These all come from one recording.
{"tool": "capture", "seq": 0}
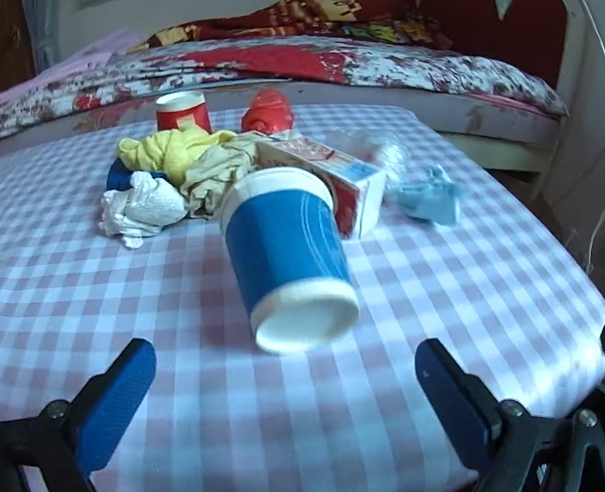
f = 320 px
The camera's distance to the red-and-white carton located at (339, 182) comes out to 211 mm.
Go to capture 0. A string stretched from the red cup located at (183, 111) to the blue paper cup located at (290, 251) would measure 223 mm.
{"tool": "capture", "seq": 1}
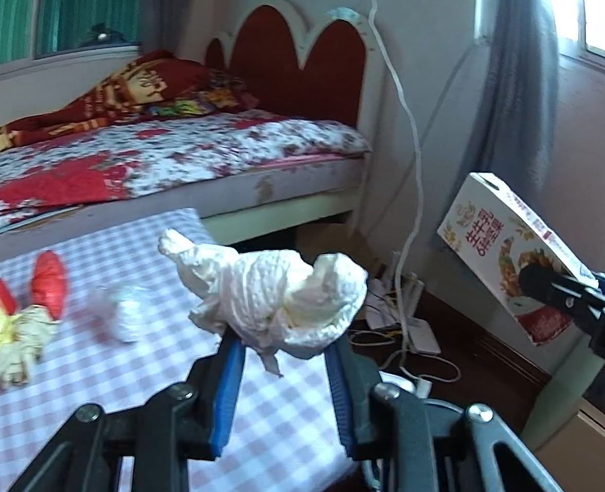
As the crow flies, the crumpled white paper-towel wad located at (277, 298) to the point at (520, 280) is 144 mm.
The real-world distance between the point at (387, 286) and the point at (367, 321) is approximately 200 mm.
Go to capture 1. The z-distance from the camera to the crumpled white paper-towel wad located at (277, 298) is 103 mm.
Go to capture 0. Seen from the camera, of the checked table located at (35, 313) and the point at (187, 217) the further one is the point at (187, 217).
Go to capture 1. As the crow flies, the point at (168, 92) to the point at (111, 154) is 718 mm.
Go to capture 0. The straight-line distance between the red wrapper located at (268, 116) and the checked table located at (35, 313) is 281 mm.
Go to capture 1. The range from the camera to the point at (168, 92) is 1206 mm.
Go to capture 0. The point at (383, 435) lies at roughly 127 mm from the camera.
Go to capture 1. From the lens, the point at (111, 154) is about 665 mm away.
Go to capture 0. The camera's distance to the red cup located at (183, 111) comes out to 278 mm.
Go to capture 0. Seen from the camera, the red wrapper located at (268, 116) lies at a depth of 307 mm.
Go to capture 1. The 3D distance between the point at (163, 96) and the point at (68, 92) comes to 808 mm.
